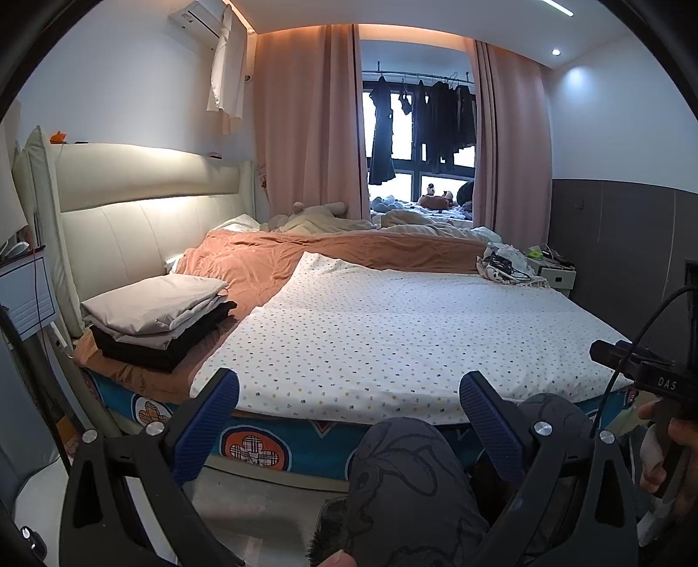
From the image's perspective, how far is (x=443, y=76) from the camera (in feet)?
6.206

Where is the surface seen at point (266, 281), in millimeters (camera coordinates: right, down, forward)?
(-326, -54, 1057)

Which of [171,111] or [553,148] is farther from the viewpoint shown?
[553,148]

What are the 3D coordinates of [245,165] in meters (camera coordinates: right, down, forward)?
(-0.819, -1.040, 1.883)

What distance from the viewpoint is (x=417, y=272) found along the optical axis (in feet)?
3.867

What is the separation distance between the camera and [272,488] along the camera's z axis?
0.619 meters

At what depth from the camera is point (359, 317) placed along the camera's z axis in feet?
2.366

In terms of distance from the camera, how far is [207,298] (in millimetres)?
585

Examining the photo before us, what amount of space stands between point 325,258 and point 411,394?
0.884 metres

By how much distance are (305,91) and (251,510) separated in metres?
2.539

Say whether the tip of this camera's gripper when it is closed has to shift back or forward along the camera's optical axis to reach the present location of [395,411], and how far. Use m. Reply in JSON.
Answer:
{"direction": "forward", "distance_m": 0.290}

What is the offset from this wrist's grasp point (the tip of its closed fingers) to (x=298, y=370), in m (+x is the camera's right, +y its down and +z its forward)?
(-0.090, 0.108, 0.352)

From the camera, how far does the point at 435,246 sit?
4.247 feet

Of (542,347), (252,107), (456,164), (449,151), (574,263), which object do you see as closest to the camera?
(542,347)

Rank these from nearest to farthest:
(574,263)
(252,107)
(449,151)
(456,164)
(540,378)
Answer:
(540,378), (574,263), (252,107), (449,151), (456,164)

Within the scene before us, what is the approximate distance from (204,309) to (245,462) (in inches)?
14.54

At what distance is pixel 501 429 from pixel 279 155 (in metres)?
2.256

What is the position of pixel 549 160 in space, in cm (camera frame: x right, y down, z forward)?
(175.0, -115.8, 160.8)

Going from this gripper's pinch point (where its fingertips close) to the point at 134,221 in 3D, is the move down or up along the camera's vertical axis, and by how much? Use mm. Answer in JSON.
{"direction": "up", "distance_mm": 334}

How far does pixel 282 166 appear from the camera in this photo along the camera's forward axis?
1.939 metres

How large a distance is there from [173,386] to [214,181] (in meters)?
1.523

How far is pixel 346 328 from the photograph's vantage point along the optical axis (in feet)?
2.167

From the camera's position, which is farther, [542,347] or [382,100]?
[382,100]

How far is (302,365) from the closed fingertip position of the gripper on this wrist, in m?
0.392

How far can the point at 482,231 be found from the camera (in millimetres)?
1509

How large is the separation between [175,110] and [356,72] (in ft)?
4.513
